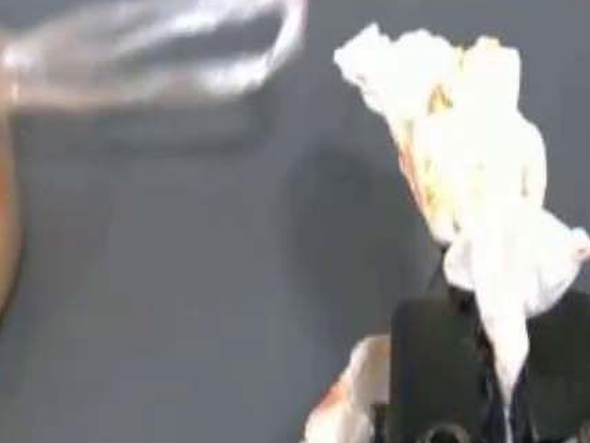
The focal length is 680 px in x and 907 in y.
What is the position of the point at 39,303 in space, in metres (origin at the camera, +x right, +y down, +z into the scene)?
(-0.055, 0.014, 0.159)

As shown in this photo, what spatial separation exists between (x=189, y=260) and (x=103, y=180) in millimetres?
30

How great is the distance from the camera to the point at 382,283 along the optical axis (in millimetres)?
153

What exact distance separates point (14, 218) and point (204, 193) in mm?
42

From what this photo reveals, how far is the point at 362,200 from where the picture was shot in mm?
166

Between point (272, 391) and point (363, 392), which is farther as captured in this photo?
point (272, 391)

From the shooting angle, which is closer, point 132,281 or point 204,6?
point 132,281

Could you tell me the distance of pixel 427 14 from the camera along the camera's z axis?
205 millimetres

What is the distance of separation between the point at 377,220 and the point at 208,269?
0.131 feet

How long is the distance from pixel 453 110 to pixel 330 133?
0.064 metres

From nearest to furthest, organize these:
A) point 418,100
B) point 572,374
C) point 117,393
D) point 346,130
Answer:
point 572,374, point 418,100, point 117,393, point 346,130

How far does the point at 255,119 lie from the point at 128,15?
49 mm

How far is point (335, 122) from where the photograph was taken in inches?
7.06

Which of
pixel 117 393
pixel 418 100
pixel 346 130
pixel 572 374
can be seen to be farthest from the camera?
pixel 346 130

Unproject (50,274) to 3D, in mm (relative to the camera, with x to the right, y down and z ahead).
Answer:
(-53, 9, 163)

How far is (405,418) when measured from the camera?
0.318 feet

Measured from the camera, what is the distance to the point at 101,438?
0.139 metres

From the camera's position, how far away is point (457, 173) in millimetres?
111

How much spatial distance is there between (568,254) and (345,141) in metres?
0.079

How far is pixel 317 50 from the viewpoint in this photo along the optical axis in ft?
0.639

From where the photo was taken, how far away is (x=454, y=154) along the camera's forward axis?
4.42 inches

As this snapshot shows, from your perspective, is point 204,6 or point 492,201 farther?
point 204,6

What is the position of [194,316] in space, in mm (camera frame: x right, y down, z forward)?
(-21, 16, 152)
